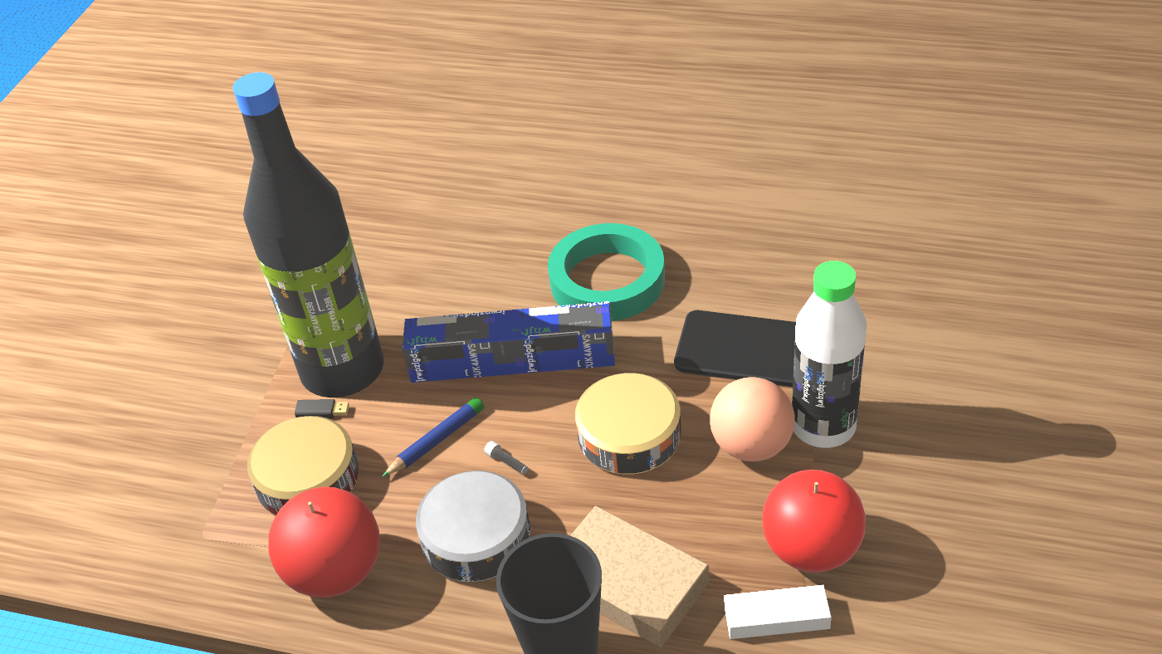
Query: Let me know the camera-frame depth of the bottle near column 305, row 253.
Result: 102.3 cm
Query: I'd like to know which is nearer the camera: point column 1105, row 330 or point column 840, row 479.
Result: point column 840, row 479
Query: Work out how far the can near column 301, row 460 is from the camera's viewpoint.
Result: 104.9 cm
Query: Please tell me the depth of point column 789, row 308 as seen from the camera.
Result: 117.2 cm
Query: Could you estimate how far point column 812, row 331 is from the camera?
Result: 97.8 cm
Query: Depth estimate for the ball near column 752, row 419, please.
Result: 100.9 cm
